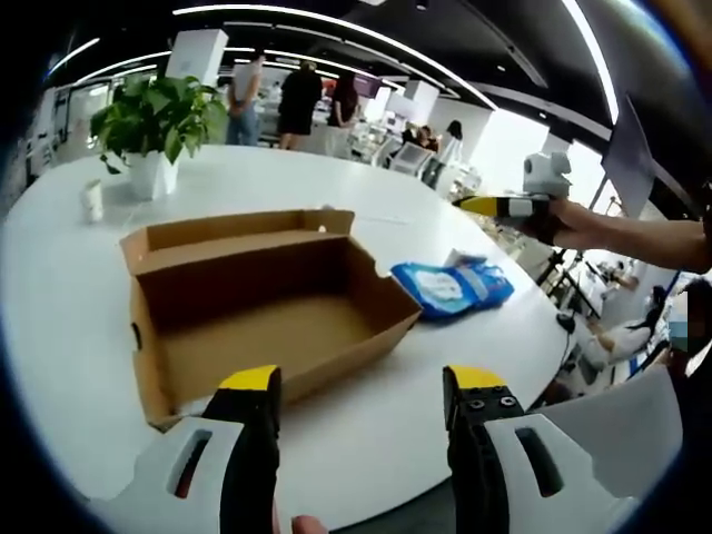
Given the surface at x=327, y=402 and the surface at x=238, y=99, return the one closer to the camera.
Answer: the surface at x=327, y=402
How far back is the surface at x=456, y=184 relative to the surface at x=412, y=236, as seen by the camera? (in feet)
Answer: approx. 12.1 ft
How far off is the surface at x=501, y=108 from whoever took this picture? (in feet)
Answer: approx. 13.0 ft
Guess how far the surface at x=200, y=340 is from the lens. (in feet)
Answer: approx. 0.7 ft
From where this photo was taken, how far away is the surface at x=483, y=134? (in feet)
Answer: approx. 14.6 ft
